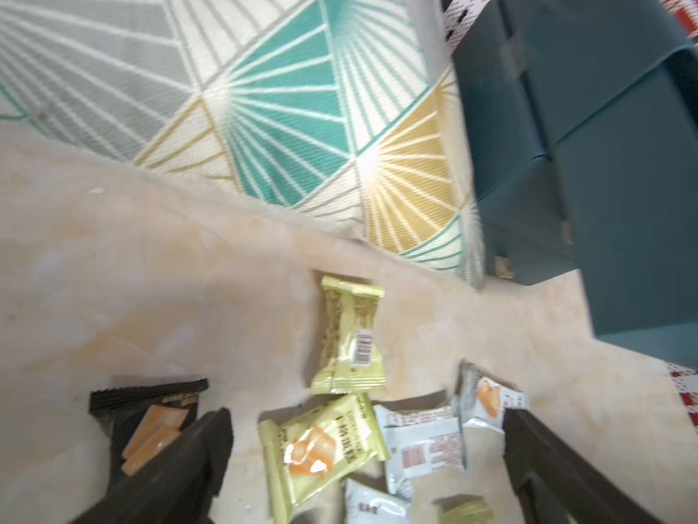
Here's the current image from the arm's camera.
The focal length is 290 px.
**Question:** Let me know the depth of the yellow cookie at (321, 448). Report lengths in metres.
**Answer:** 0.193 metres.

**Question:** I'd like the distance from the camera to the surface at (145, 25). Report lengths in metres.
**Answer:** 0.127 metres.

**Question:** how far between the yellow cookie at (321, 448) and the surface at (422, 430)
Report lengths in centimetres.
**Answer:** 8.4 centimetres.

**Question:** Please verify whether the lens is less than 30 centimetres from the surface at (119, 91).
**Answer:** Yes.

